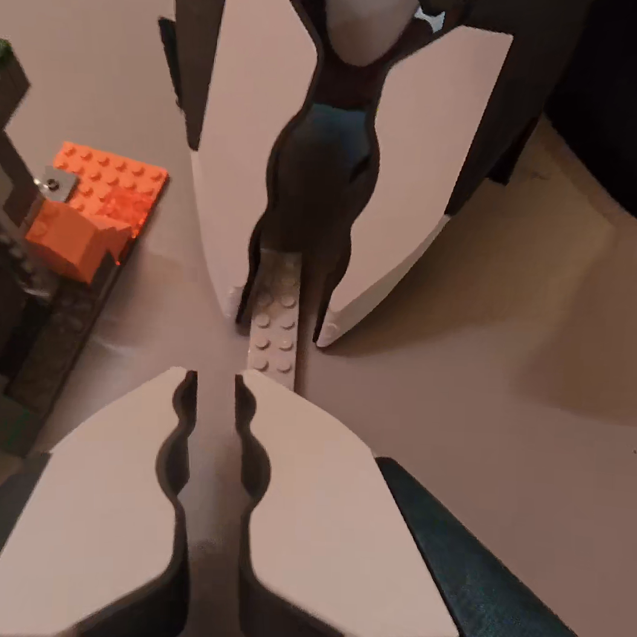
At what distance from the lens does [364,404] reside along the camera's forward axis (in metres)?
0.173

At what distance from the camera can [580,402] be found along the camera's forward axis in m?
0.184

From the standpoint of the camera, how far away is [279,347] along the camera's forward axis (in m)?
0.170

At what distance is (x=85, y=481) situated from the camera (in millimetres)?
76

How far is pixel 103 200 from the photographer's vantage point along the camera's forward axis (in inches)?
7.64

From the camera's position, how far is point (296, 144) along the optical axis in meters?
0.222

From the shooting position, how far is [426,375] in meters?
0.182

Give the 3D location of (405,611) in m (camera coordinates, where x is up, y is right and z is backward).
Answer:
(-0.040, 0.012, -0.064)

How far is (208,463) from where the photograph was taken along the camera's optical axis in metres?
0.156

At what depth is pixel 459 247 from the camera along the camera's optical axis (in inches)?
8.18

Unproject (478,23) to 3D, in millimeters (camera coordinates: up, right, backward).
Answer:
(66, 34, -141)

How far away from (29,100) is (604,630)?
0.296 meters

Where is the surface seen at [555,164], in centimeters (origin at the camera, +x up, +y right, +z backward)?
(5.5, 8.8, -23.0)
